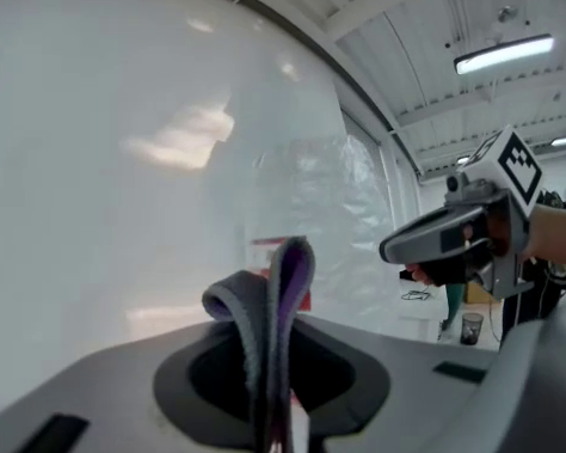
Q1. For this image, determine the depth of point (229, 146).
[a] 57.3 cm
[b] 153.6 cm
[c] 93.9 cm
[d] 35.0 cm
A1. a

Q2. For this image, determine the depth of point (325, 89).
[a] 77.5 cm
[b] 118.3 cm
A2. b

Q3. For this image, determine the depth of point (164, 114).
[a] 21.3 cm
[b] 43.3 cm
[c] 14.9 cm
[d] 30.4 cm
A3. b

